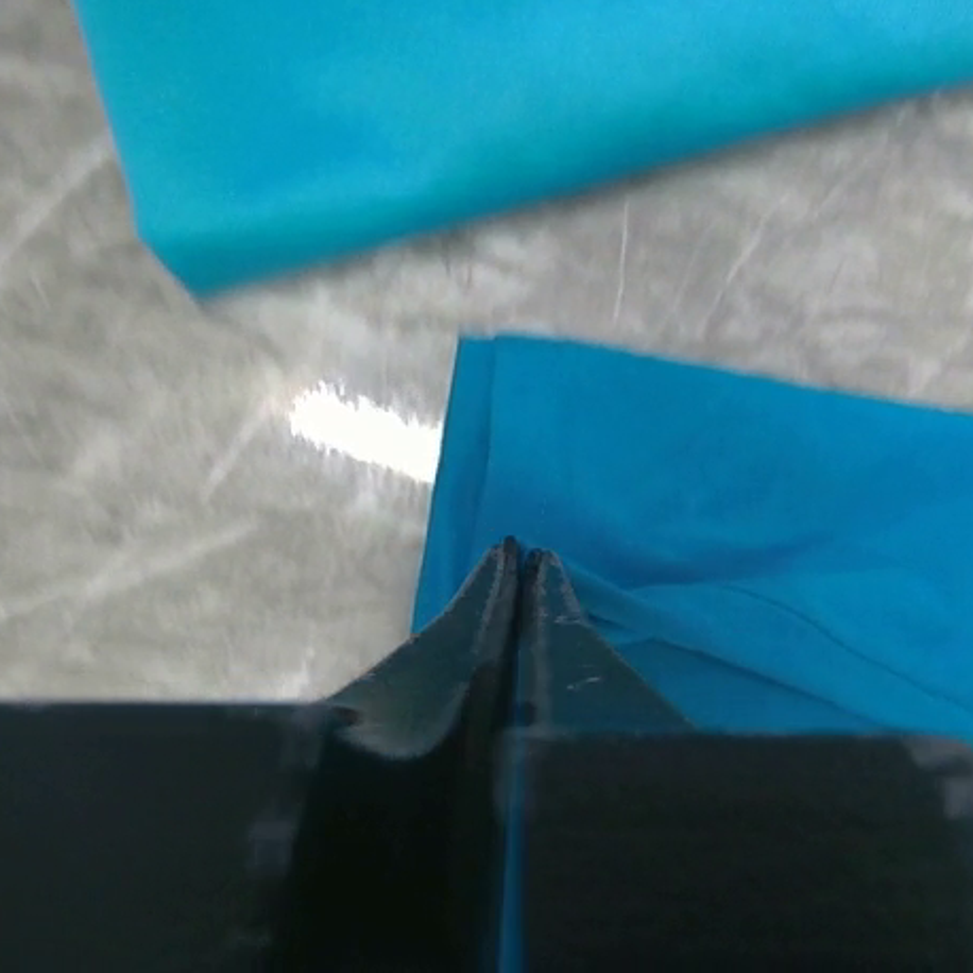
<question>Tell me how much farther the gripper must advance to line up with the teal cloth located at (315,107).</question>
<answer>Approx. 10.4 centimeters.</answer>
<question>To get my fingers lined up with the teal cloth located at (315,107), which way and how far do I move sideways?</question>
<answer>5.2 centimeters left, approximately.</answer>
